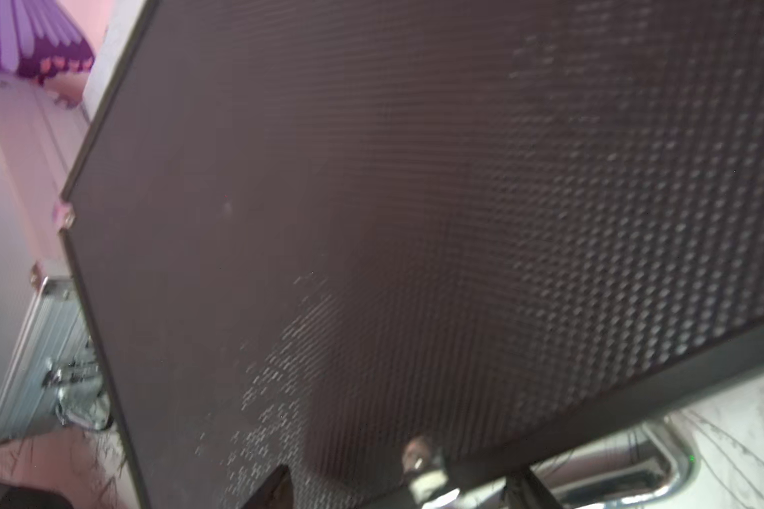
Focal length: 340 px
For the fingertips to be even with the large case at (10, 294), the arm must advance 14 centimetres.
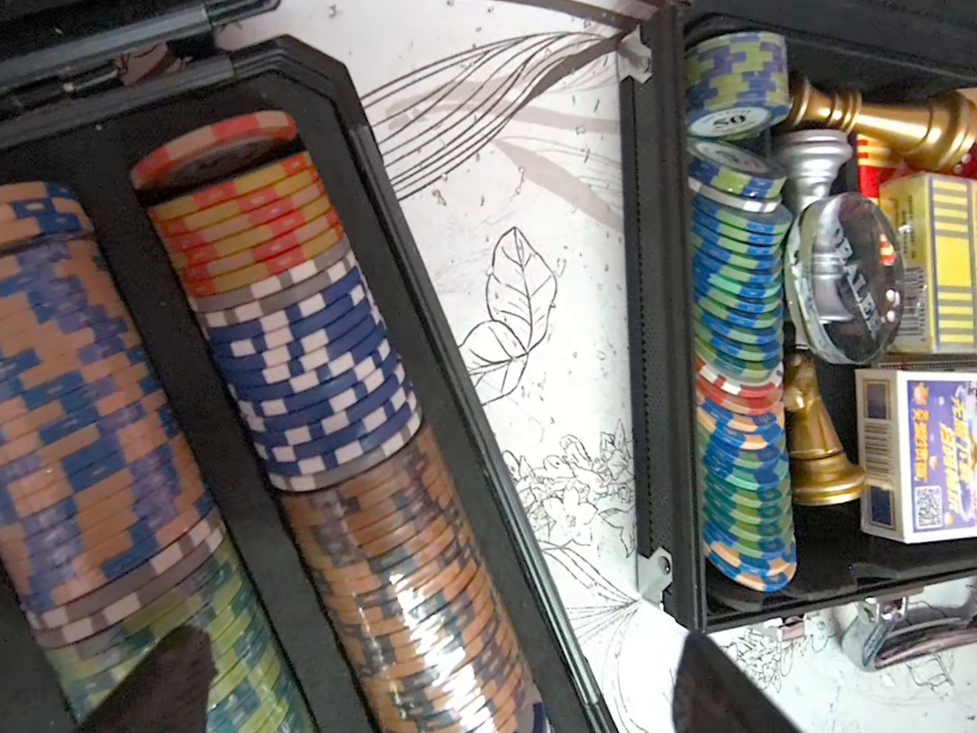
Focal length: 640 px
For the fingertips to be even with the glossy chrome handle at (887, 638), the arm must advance 13 centimetres.
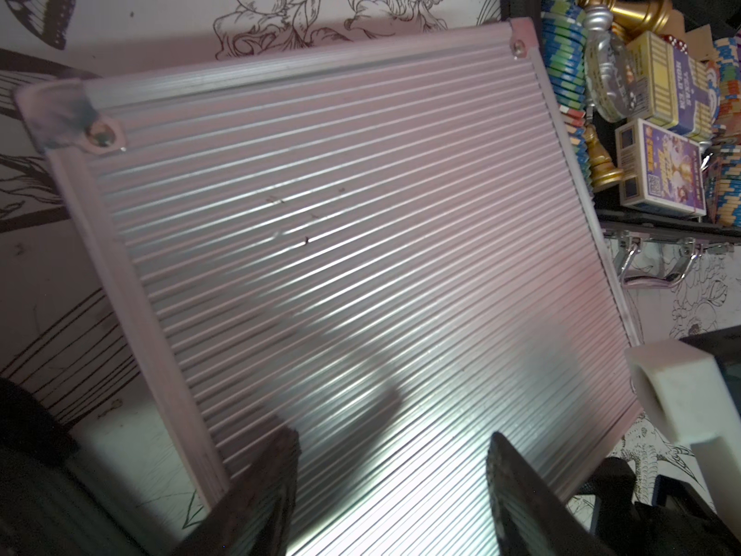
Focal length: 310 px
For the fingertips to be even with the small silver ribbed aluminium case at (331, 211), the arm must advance 5 centimetres.
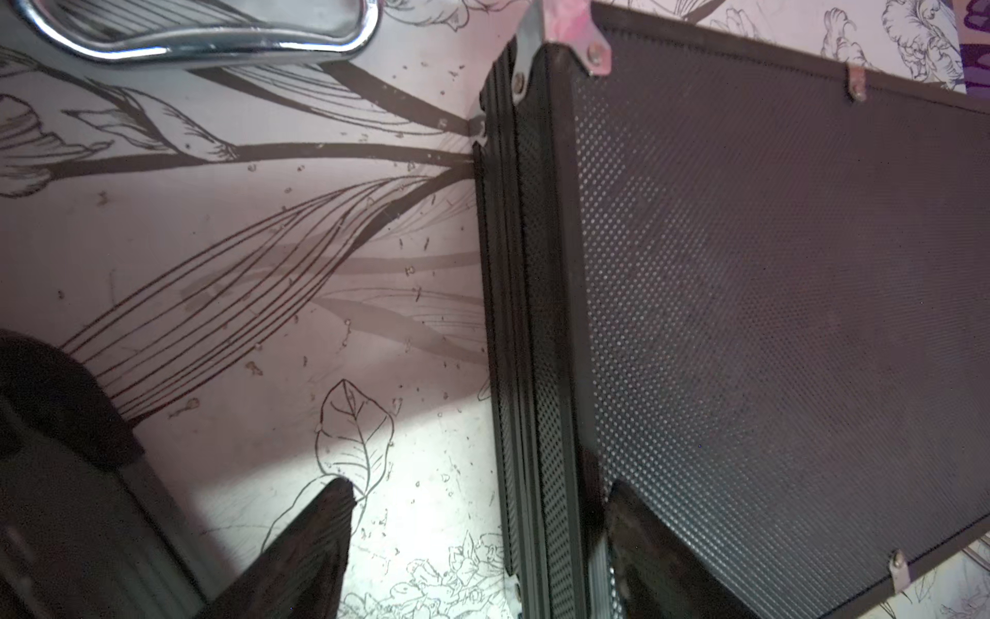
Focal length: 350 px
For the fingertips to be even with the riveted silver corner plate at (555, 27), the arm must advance 5 centimetres.
